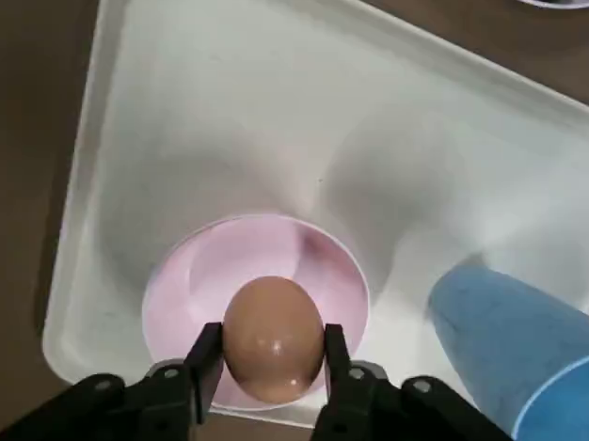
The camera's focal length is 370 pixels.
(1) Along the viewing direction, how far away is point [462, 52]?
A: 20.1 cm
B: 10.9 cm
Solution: A
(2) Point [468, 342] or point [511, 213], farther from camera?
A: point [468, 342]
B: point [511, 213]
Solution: B
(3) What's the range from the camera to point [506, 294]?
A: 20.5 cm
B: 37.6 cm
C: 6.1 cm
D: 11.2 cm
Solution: A
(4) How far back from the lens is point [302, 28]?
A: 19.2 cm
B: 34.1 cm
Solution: A
